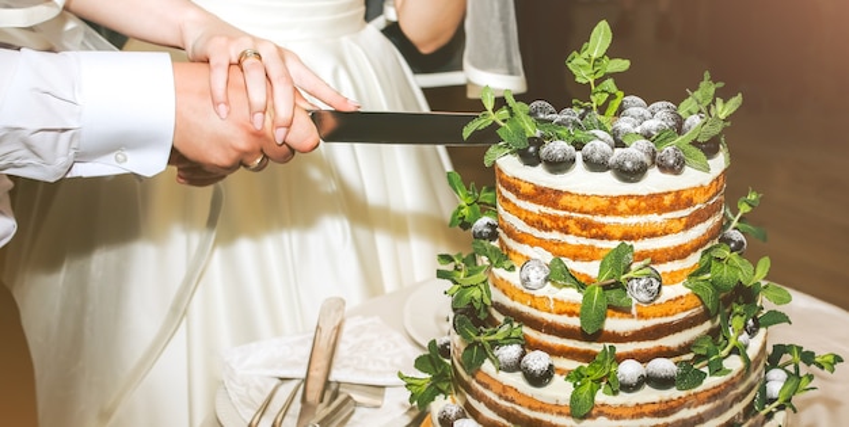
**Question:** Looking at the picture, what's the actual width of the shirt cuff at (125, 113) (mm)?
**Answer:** ~75 mm

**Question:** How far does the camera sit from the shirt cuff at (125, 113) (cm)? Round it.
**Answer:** ~119 cm

